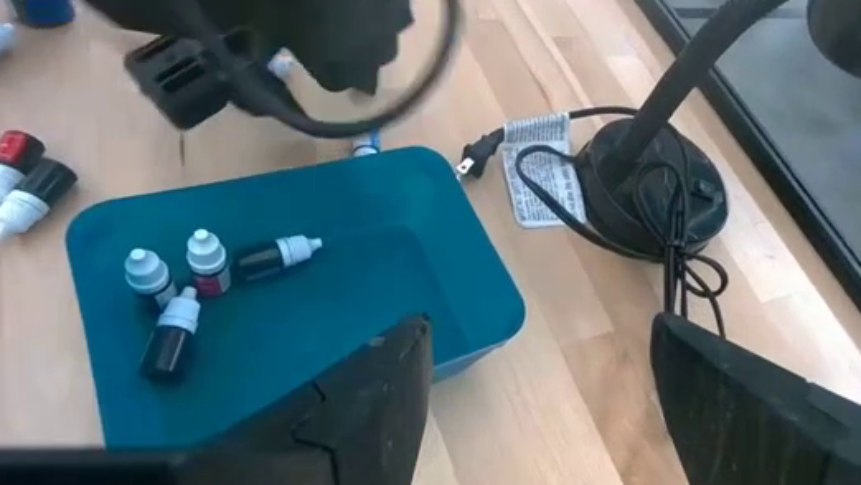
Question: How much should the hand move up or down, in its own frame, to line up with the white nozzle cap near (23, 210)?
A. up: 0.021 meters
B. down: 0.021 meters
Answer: B. down: 0.021 meters

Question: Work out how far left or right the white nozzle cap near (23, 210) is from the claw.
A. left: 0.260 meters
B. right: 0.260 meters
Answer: A. left: 0.260 meters

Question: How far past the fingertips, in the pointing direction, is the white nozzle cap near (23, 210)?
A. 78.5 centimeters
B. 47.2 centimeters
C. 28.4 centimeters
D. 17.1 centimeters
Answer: D. 17.1 centimeters

